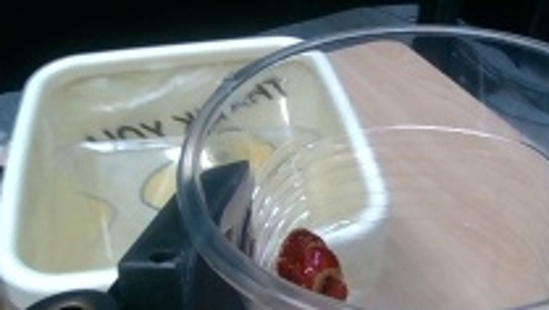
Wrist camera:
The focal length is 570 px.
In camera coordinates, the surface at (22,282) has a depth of 0.212 m.
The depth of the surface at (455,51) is 0.114 m.
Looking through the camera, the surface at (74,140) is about 0.342 m away.
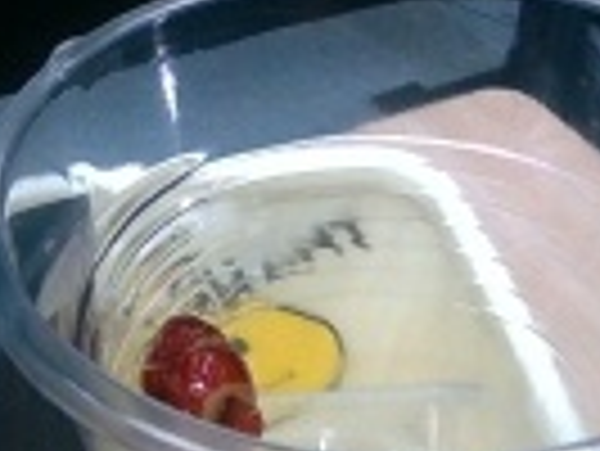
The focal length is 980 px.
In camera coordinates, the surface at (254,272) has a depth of 0.143 m.
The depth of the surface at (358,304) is 0.152 m.
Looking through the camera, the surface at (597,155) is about 0.118 m away.
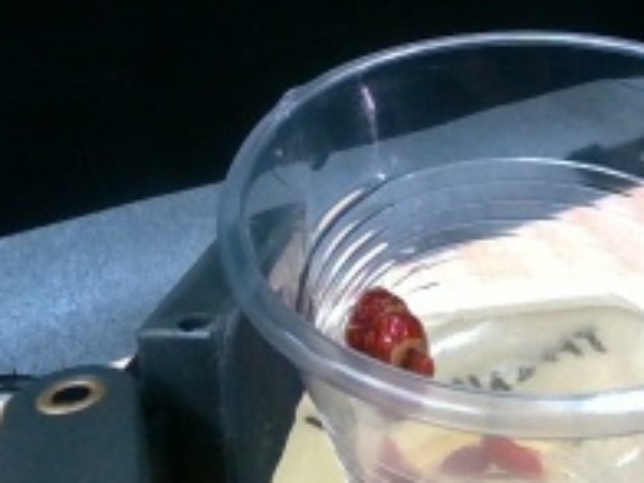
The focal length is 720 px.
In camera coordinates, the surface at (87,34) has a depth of 1.151 m.
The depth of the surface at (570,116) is 0.121 m.
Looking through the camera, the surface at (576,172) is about 0.128 m away.
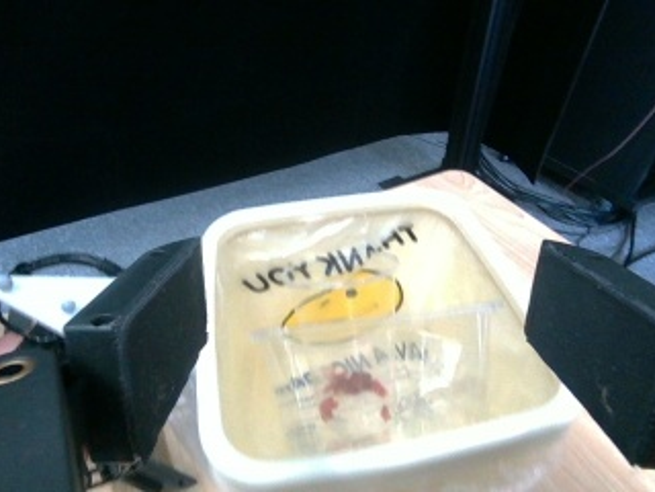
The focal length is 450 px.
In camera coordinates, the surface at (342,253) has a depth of 0.296 m.
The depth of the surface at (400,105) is 1.493 m.
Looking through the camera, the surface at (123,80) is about 1.073 m away.
